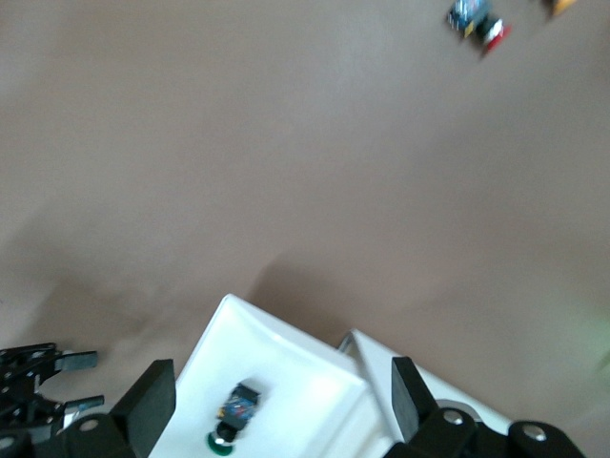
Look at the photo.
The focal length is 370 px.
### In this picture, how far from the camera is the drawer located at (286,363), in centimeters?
47.2 centimeters

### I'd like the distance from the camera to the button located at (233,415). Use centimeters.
44.9 centimeters

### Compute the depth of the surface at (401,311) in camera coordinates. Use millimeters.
551 millimeters

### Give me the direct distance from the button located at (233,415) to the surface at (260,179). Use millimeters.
305 millimeters

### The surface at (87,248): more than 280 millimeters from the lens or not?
yep

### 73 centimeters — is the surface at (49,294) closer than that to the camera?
yep

